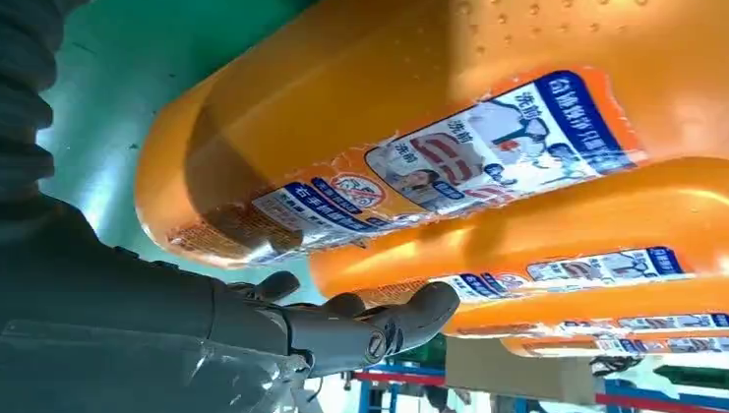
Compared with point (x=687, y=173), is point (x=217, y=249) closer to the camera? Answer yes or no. no
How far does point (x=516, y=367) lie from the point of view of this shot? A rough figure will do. 772 mm
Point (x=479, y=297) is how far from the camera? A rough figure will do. 217 mm
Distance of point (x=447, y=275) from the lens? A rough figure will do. 204 mm
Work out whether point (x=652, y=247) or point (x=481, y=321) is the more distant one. point (x=481, y=321)
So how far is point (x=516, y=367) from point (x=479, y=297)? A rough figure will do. 642 mm
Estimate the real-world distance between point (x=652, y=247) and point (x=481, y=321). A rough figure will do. 167 mm
